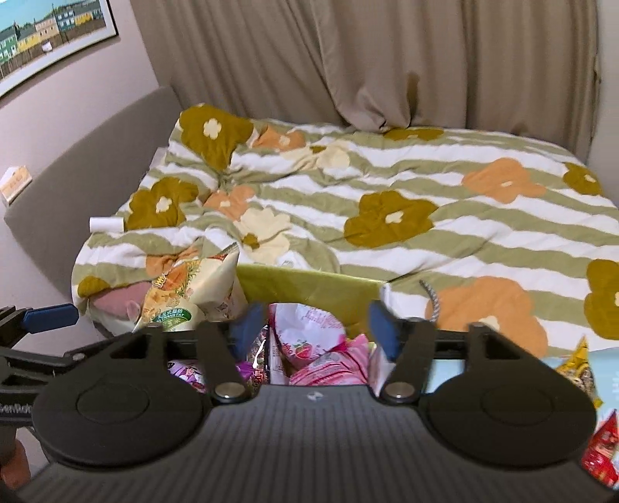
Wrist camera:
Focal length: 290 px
The camera's distance to point x=209, y=399 comes out to 5.5 cm.
The camera's distance to the pink strawberry candy bag located at x=309, y=332 comes out to 27.1 cm.
The estimated depth of point x=186, y=77 from the camera is 120.7 cm.
Measured in 3D, the distance from the pink strawberry candy bag located at x=309, y=332 to point x=532, y=108 is 128.0 cm.
Of the two, point x=434, y=276 and point x=432, y=204, the one nearest the camera is point x=434, y=276.
